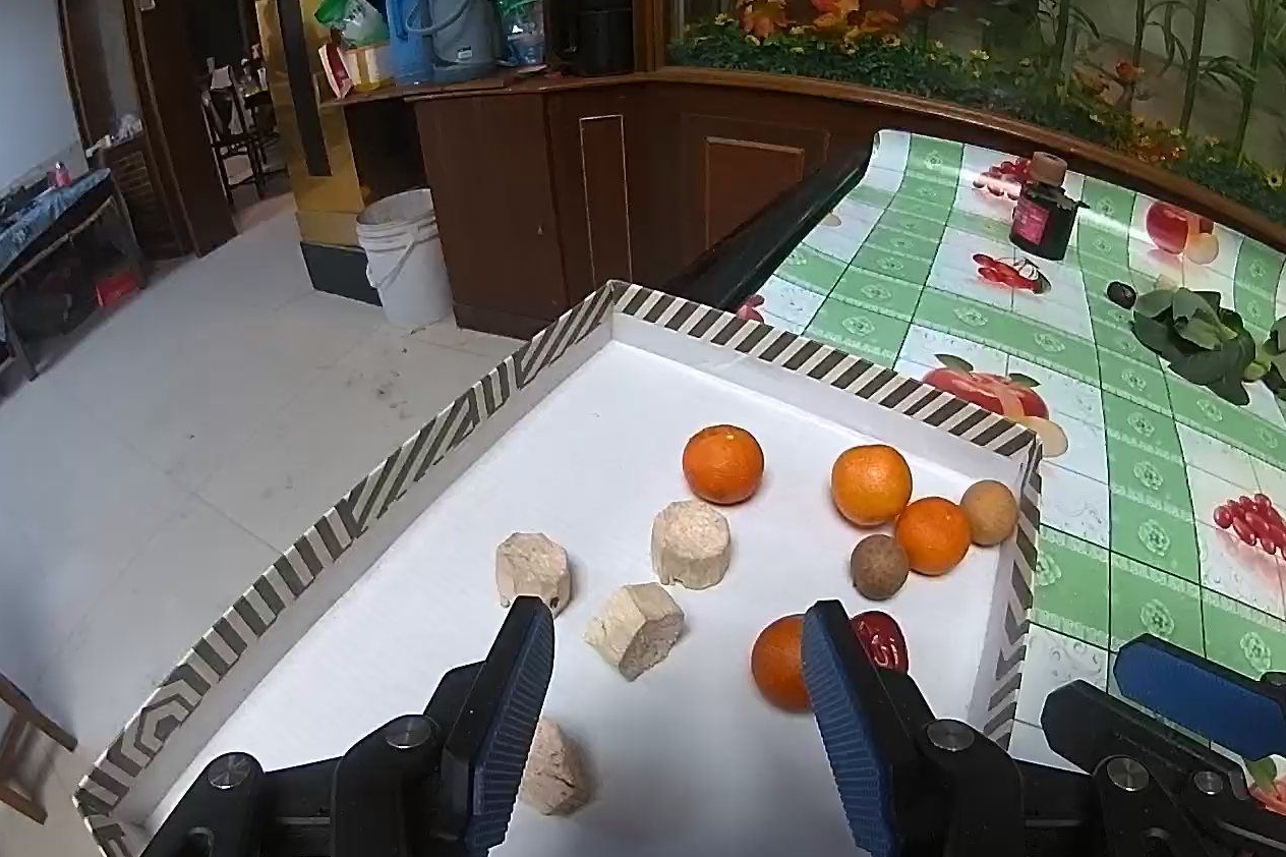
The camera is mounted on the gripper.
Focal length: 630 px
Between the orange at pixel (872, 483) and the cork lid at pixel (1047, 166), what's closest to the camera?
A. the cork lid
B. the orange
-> B.
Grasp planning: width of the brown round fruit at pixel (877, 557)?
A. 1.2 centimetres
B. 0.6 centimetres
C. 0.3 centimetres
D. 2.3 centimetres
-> D.
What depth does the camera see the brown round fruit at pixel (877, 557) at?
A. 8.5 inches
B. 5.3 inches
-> A.
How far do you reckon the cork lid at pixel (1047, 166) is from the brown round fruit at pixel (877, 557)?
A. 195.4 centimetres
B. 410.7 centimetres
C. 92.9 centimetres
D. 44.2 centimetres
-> D.
